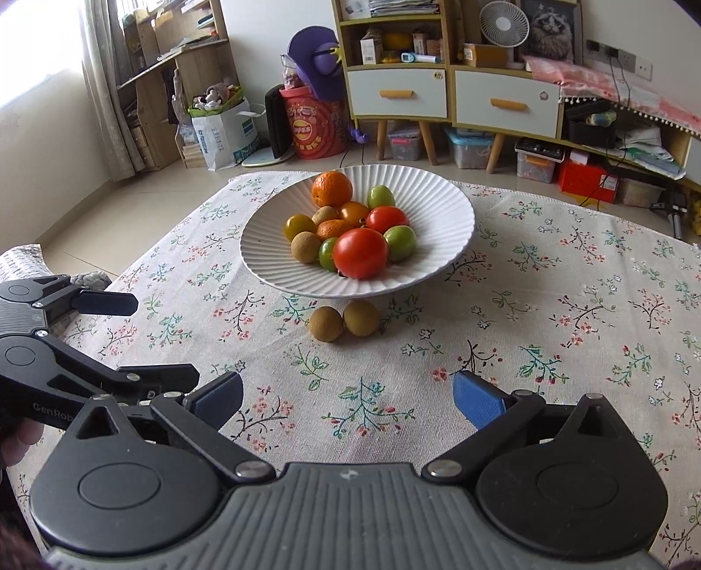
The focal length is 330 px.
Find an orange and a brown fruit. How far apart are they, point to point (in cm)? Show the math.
Orange: pixel (332, 189), depth ≈ 30.2 cm
Brown fruit: pixel (305, 246), depth ≈ 26.7 cm
Difference across the image ≈ 6.5 cm
Depth difference = 30.2 - 26.7 = 3.5 cm
Total distance = √(difference across the image² + depth difference²) = √(6.5² + 3.5²) = 7.4 cm
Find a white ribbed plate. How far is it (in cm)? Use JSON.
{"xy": [441, 214], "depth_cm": 28.2}
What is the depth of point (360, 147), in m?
1.334
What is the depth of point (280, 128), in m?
1.287
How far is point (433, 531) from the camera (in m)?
0.040
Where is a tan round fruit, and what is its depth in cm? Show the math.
Location: (324, 325)
Edges: (313, 312), (338, 337)
Apparent size = √((338 - 313)² + (337 - 312)²) = 35 px
Physical size ≈ 2.5 cm
Distance from the camera = focal length × physical size / apparent size = 330 × 2.5 / 35 = 23.6 cm
